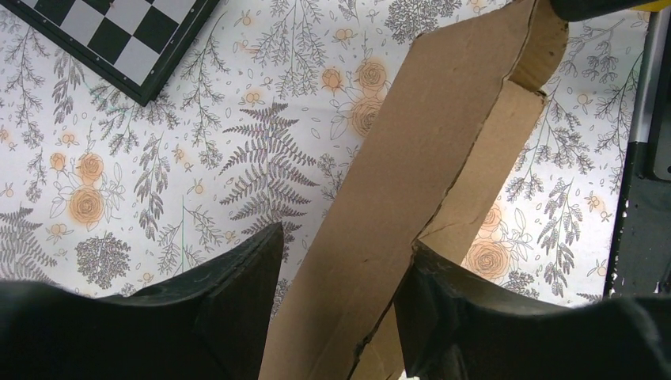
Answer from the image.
By my estimate, the surface at 184,190 is 14 inches from the camera.
Between the surface at 229,41 and the surface at 165,143, the distance is 5 inches.
From the lens, the surface at 165,143 is about 14 inches away.
The surface at 229,41 is at a depth of 13 inches.
The z-distance from the camera to the surface at 577,20 is 4 inches.
A straight line from the surface at 167,292 to the surface at 577,20 would be 5 inches long.
